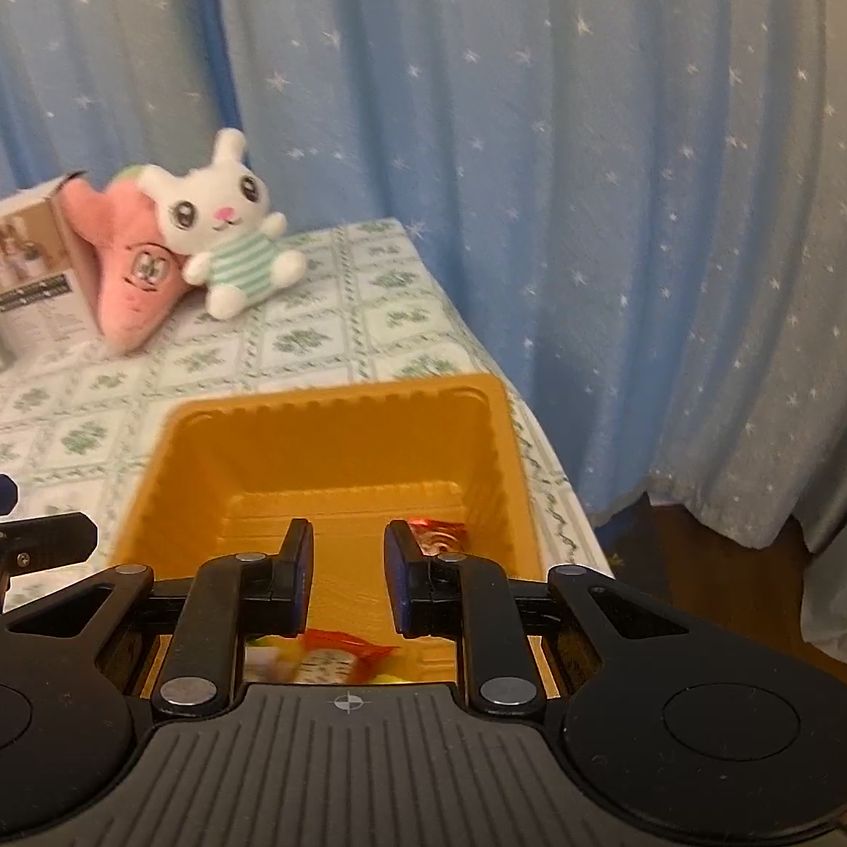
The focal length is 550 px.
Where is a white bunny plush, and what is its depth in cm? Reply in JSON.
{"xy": [217, 222], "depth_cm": 51.7}
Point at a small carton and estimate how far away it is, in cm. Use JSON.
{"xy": [34, 268], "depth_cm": 54.2}
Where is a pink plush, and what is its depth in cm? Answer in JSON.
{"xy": [144, 285], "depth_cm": 55.7}
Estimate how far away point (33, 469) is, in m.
0.429
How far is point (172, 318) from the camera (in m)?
0.592
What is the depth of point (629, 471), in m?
1.032
